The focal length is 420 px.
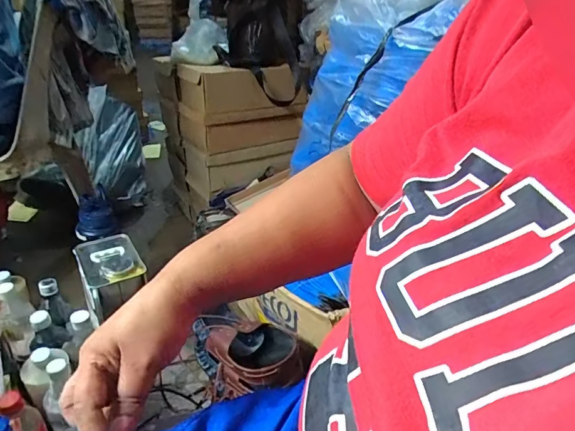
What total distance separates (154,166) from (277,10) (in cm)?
83.5

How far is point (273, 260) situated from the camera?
351 mm

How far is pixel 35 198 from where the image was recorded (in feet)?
4.041

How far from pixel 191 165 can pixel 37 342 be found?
533 millimetres

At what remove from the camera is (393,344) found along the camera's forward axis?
7.05 inches

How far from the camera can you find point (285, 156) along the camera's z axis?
121.6cm

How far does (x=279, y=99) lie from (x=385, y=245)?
98.2 centimetres

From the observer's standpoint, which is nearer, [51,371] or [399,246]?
[399,246]

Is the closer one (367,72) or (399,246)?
(399,246)

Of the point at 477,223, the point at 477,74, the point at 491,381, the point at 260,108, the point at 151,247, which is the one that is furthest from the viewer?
the point at 151,247

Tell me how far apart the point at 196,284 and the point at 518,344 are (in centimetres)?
23.8

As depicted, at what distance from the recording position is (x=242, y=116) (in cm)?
108.7

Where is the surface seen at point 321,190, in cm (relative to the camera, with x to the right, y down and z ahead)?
(2.9, -2.1, 36.2)

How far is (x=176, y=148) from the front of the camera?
1225 millimetres

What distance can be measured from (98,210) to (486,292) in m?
0.871

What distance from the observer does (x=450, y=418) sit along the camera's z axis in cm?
14.9

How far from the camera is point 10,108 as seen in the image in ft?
2.701

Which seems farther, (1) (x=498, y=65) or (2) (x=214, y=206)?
(2) (x=214, y=206)

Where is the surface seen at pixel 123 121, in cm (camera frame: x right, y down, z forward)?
(-56.3, -32.3, 143.5)

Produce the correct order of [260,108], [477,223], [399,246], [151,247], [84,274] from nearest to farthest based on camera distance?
[477,223]
[399,246]
[84,274]
[260,108]
[151,247]

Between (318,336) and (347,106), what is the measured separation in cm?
41.2

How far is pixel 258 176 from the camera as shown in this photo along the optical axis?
46.59 inches

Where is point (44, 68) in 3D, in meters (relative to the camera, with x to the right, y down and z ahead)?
(-0.455, -0.275, 0.784)
